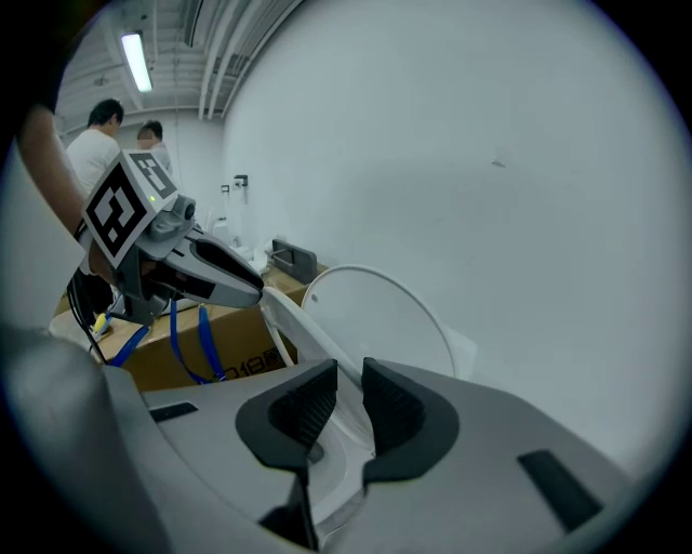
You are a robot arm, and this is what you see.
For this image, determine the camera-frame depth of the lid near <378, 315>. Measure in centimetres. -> roughly 24.0 cm
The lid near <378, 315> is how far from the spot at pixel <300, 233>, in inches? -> roughly 25.8 in
